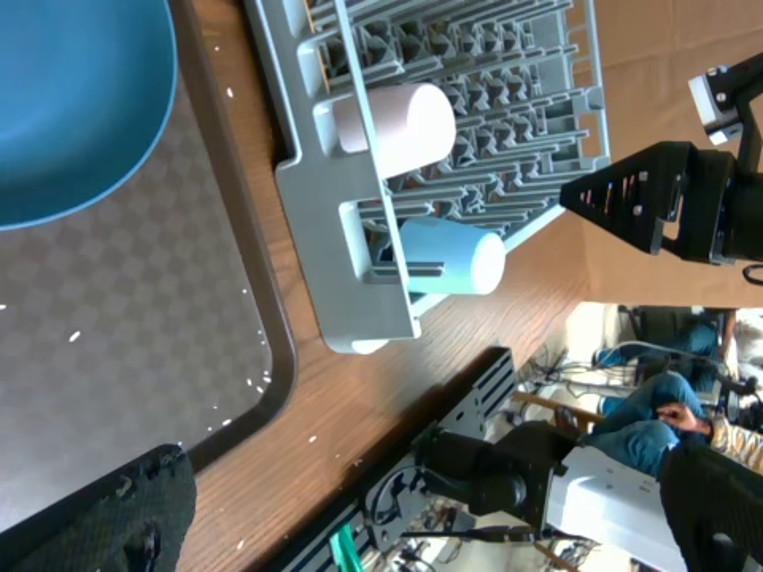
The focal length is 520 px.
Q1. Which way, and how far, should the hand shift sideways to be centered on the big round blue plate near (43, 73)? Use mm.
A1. Left by 205 mm

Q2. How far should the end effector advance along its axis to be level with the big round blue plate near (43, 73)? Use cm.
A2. 22.8 cm

